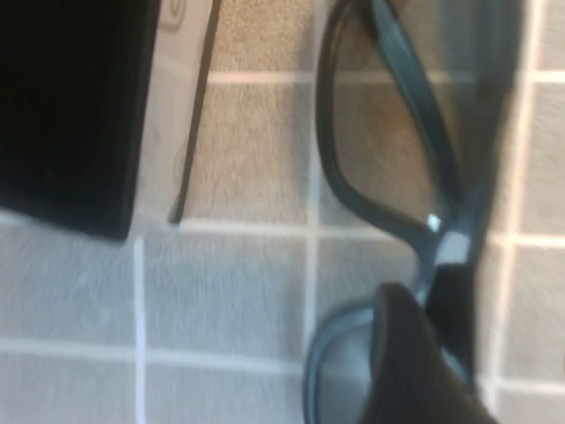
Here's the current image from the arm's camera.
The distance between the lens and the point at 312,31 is 15.4 cm.
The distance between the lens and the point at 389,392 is 7.7 cm.
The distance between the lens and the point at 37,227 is 17.3 cm.
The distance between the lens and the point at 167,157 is 14.9 cm.
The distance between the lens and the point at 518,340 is 16.2 cm.
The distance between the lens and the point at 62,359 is 17.9 cm.
